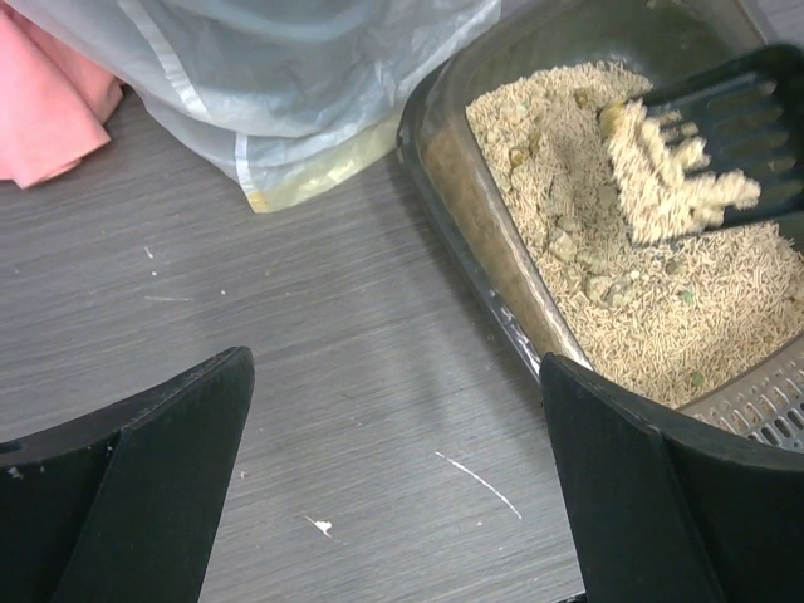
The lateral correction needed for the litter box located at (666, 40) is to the right.
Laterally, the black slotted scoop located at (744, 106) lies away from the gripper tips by 8.1 in right.
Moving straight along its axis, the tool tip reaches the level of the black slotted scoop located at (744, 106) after 7.6 in.
